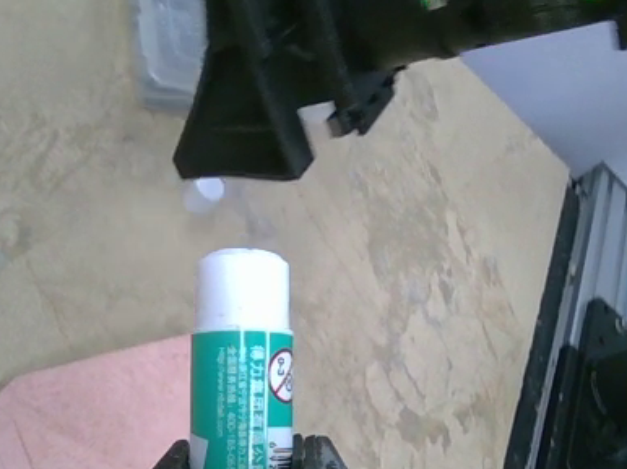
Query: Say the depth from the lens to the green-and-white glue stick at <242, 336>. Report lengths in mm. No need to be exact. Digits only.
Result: 122
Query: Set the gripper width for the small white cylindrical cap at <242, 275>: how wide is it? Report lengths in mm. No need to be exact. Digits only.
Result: 16
